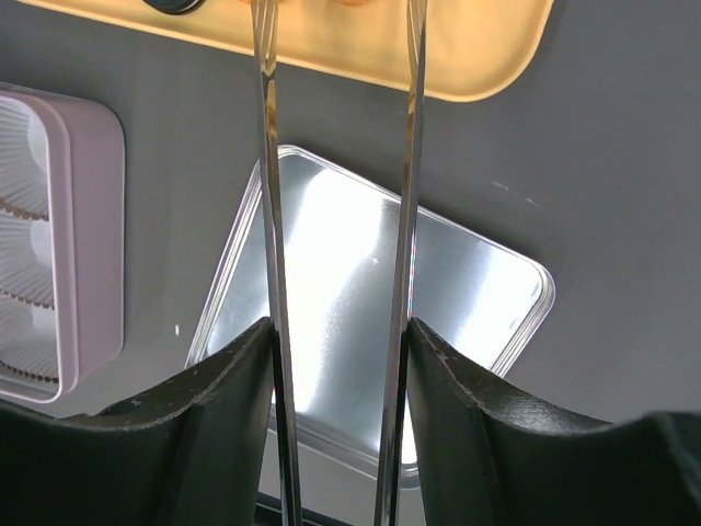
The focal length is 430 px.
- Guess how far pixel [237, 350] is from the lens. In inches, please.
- That's 4 inches.
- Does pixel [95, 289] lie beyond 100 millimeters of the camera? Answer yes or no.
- Yes
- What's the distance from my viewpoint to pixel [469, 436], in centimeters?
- Pixel [469, 436] sits about 7 centimeters away.
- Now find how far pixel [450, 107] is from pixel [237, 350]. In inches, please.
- Straight line: 7 inches.
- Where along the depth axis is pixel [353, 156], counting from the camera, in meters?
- About 0.24 meters.
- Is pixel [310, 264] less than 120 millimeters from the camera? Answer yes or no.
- No
